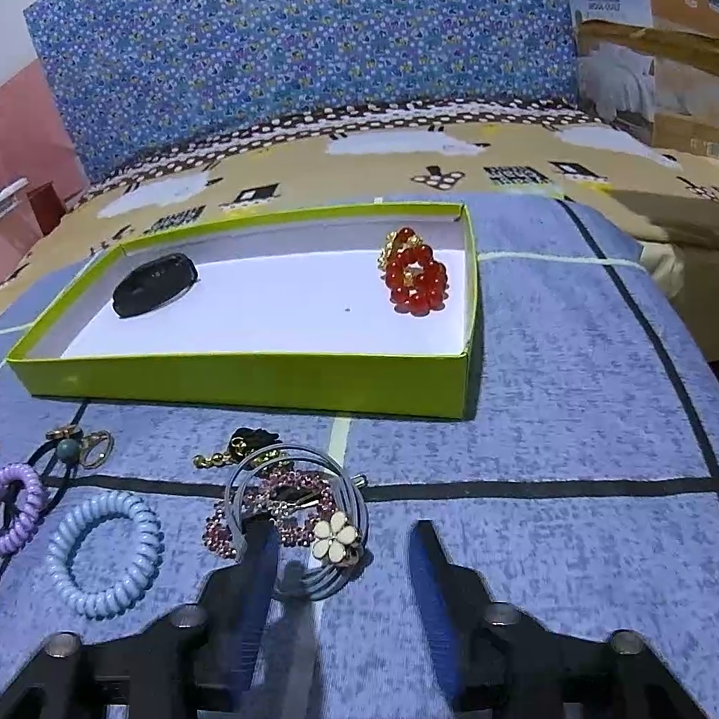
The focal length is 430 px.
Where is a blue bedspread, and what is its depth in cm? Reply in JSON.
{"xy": [614, 504], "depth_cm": 12.8}
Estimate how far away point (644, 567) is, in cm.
11.1
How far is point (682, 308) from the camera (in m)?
0.40
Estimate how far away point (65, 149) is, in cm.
104.3
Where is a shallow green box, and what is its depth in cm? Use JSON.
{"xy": [266, 329], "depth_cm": 22.8}
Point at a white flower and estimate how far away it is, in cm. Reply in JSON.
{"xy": [337, 538], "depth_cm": 12.7}
